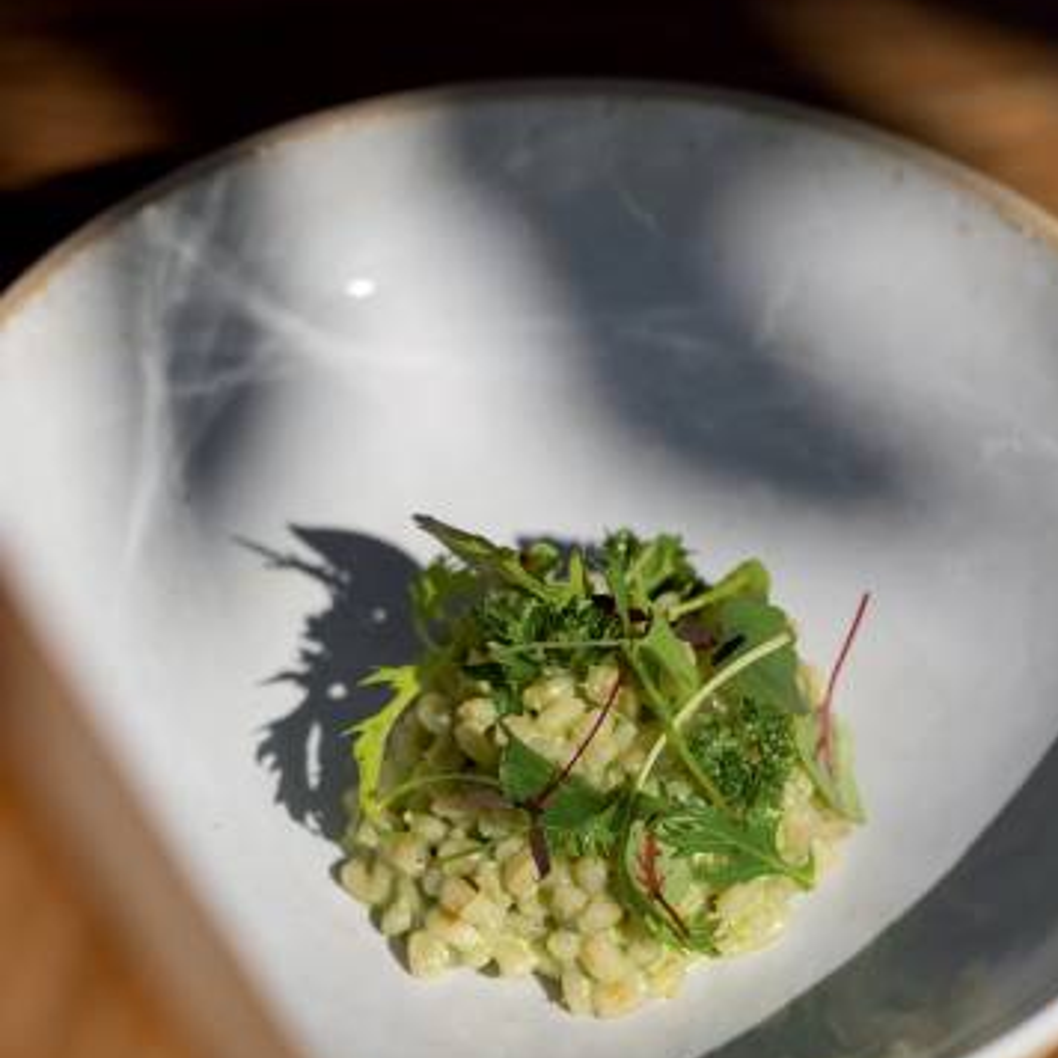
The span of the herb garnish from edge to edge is 0.086 m.
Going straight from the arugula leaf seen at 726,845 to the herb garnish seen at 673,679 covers 0.034 m.
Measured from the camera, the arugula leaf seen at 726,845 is 0.659 m away.
